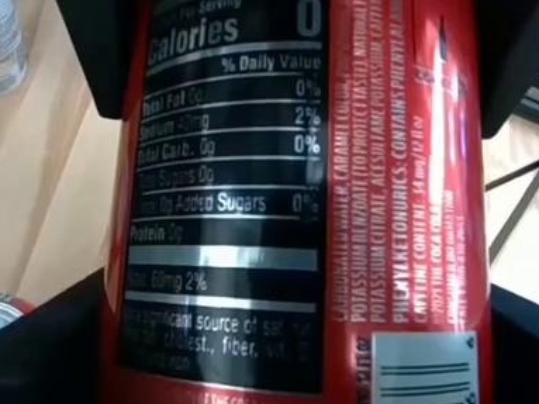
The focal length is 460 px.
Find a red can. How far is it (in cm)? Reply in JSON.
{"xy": [297, 311], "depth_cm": 5.9}
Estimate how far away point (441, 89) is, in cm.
6.8
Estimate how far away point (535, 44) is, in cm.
7.5
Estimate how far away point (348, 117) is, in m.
0.063
